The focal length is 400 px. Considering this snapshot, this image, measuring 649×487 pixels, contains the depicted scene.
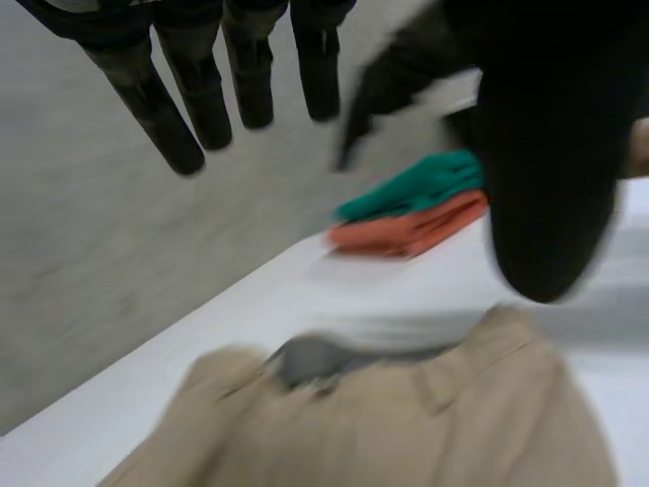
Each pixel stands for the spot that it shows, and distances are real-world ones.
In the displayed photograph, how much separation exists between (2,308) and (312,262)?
456mm

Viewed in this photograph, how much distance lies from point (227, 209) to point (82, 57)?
0.34m

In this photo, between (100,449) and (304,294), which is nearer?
(100,449)

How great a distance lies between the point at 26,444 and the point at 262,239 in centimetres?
52.0

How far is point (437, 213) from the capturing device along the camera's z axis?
1.829 feet

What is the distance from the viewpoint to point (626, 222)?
0.43 meters

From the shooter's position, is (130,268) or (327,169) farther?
(327,169)

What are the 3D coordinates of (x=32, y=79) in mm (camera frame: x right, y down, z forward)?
(-422, -241, 569)

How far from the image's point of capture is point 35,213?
0.56 metres

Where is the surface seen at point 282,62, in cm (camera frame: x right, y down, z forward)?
(-10.3, -44.1, 94.6)

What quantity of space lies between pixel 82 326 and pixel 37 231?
0.496 ft

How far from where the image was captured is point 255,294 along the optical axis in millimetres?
674

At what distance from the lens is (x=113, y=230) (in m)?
0.64

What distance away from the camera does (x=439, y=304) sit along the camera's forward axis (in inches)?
16.25

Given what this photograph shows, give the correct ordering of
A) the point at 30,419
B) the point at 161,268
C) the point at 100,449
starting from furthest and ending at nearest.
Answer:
the point at 161,268 → the point at 30,419 → the point at 100,449

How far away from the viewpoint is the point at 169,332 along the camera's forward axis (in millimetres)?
653

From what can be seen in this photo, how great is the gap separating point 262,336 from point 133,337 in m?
0.28

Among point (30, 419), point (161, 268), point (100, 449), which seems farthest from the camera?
point (161, 268)

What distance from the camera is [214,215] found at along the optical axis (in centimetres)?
78.1

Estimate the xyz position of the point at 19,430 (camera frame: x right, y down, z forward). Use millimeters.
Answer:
(-390, 234, 504)

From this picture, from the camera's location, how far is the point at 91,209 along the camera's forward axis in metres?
0.62

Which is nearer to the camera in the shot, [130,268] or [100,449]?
[100,449]

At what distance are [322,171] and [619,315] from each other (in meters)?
0.80
